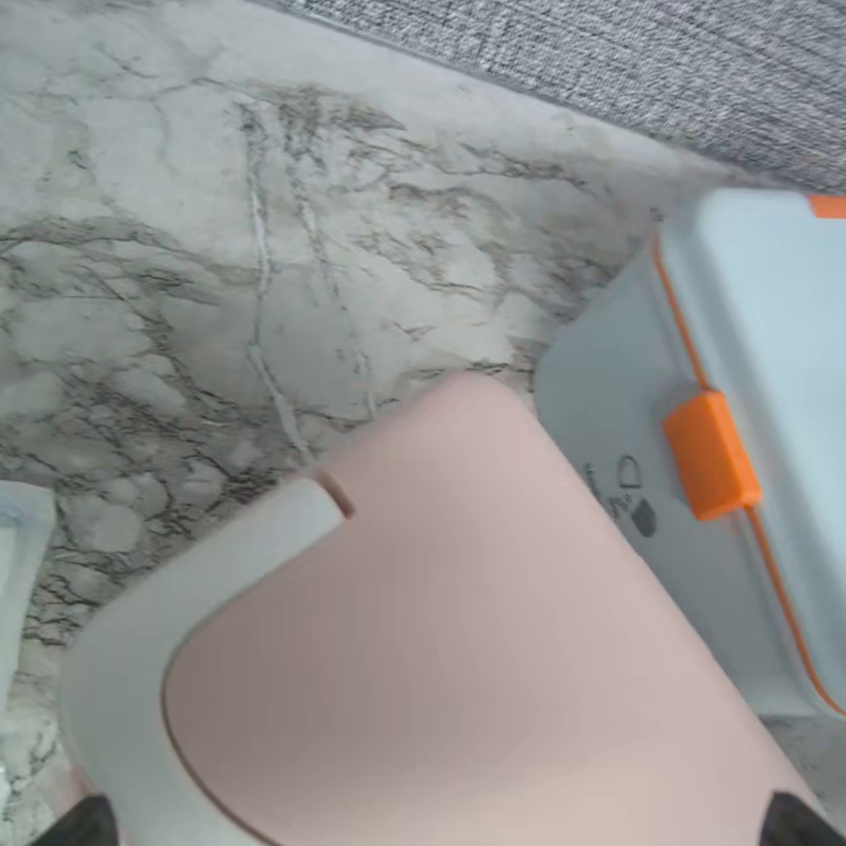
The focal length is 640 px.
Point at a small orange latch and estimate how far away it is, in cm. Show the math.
Position in the image: (701, 430)
Opposite edges: (687, 401), (730, 512)
Size in the image = sqrt((730 - 687)^2 + (512 - 401)^2) = 119 px
Actual size ≈ 4.6 cm
Depth = focal length * actual size / size in the image = 640 * 4.6 / 119 = 24.7 cm
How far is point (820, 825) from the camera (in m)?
0.085
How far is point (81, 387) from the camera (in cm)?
30.6
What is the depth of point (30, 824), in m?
0.248
